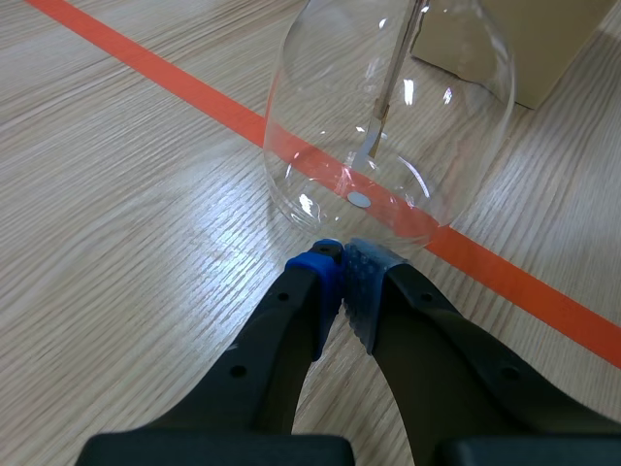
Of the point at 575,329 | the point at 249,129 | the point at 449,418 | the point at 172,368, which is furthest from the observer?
the point at 249,129

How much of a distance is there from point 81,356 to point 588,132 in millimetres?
309

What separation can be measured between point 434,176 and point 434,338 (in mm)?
148

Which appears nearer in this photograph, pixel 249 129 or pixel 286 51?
pixel 249 129

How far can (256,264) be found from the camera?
16.6 centimetres

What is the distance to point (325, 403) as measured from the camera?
0.449 feet

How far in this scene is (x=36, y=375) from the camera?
5.21 inches

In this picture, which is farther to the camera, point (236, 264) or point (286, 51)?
point (286, 51)

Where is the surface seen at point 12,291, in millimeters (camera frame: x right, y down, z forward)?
(-118, 20, 148)

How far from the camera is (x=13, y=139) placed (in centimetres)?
19.3

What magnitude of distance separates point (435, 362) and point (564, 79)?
11.82 inches

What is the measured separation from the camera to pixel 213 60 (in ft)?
0.815

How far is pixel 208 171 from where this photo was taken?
19.4cm

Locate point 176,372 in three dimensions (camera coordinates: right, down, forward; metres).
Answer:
(-0.050, 0.048, 0.138)

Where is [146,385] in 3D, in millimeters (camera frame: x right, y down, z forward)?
(-59, 51, 134)

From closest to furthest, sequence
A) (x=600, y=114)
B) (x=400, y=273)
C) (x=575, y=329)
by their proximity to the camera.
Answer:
1. (x=400, y=273)
2. (x=575, y=329)
3. (x=600, y=114)

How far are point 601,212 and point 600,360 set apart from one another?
0.299 ft

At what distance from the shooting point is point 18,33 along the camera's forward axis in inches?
9.63

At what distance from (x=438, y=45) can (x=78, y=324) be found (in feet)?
0.894

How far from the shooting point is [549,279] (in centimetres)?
17.8

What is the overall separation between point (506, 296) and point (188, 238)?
0.476ft

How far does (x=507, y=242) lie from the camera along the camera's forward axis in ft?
0.619

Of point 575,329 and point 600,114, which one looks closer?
point 575,329
